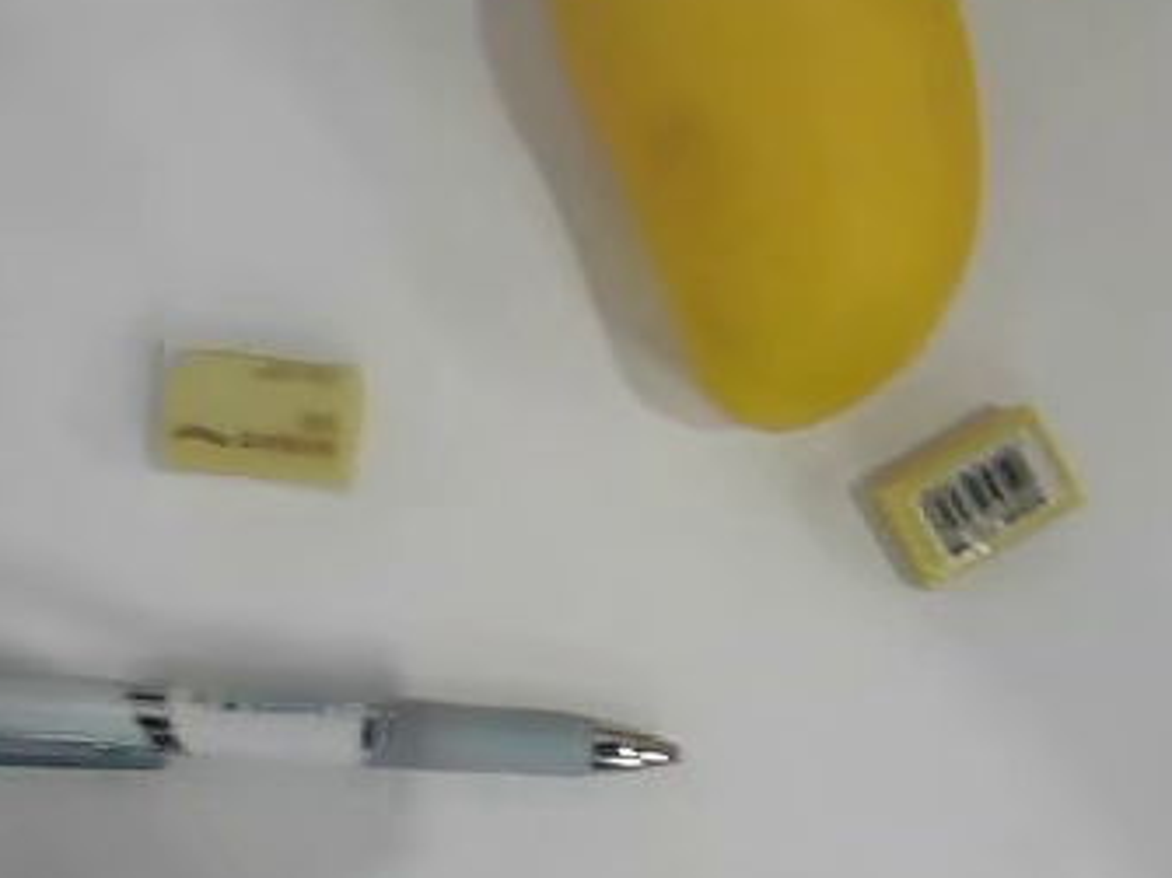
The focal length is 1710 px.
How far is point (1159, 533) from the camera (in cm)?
31.8
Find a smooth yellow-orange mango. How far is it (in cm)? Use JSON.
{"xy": [774, 68], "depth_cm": 26.0}
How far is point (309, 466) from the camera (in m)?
0.291
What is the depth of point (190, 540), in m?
0.300
